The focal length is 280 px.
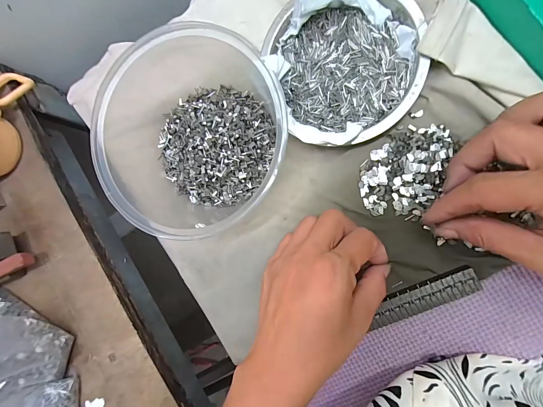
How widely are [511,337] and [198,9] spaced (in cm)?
38.4

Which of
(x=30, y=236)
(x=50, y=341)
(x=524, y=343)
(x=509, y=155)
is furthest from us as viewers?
(x=30, y=236)

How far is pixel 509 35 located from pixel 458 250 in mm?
149

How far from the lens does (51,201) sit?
0.26m

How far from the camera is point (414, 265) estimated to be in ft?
0.73

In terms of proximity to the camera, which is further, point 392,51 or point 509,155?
point 392,51

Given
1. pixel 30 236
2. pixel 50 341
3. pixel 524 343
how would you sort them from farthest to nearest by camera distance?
pixel 30 236 > pixel 50 341 > pixel 524 343

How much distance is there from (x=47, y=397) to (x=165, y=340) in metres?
0.10

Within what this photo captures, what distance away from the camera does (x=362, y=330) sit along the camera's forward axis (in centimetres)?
18.0

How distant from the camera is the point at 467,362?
0.20 m

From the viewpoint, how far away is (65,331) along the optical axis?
253 mm

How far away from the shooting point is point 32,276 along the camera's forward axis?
0.889 ft

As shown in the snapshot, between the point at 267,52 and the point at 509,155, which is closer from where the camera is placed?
the point at 509,155

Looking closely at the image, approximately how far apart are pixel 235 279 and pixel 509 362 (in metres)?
0.22

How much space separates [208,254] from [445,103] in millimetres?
228

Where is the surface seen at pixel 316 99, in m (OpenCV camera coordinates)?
(0.037, -0.086, 0.233)

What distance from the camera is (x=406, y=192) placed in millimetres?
219

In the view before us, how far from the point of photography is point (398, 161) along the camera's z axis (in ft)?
0.71

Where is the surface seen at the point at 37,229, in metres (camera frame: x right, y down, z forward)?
(-0.223, 0.025, 0.270)

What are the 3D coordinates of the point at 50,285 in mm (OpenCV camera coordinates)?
(-205, 76, 263)

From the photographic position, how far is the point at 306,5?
0.678 feet

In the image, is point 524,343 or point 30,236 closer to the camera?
point 524,343

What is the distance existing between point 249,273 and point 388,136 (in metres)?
0.16
